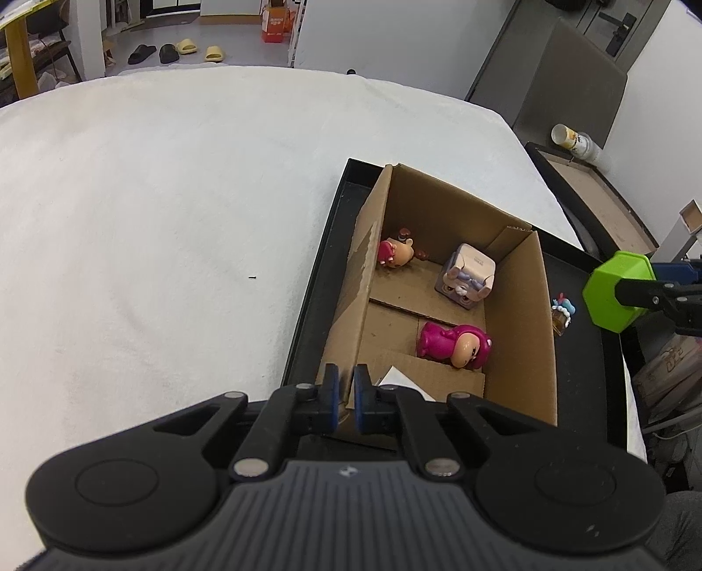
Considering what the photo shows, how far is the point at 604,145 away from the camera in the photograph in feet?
2.436

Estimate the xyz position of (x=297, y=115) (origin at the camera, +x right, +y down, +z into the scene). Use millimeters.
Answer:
(-74, -271, 440)

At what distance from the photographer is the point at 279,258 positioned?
0.994ft

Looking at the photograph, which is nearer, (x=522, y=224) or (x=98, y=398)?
(x=98, y=398)

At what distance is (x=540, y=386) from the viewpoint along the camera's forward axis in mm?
200

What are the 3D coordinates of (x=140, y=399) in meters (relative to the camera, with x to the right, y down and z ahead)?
(-0.160, 0.082, 0.209)

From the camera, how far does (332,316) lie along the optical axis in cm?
28.1

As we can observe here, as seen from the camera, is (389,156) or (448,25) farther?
(448,25)

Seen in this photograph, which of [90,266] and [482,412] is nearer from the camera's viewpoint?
[482,412]

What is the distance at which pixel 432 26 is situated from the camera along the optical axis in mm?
1120

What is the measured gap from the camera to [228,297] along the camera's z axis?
0.271 meters

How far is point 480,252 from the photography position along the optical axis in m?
0.305

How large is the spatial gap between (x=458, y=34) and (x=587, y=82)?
87.4 cm

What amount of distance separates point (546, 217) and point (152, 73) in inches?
30.66

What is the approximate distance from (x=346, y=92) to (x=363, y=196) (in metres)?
0.286

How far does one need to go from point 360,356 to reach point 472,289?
0.401ft

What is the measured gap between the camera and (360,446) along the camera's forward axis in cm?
23.4

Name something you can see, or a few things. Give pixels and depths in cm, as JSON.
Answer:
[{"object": "pale boxy toy", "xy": [467, 281], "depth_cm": 28.6}, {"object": "open cardboard box", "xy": [522, 334], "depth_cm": 24.4}, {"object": "black tray", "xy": [306, 316], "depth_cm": 27.5}]
